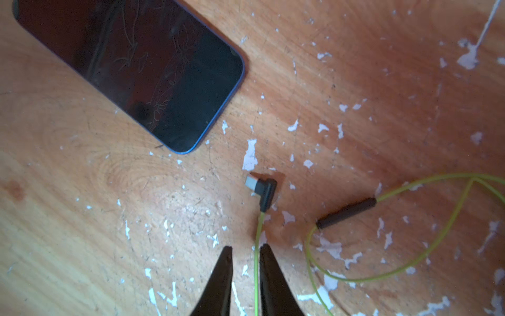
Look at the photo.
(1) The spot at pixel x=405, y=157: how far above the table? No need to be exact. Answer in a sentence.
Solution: Measured up from the table, the spot at pixel x=405, y=157 is at 0 in.
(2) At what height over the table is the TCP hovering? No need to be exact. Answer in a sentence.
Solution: The tool tip's height over the table is 1 in.
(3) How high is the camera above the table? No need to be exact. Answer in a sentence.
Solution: The camera is 5 in above the table.
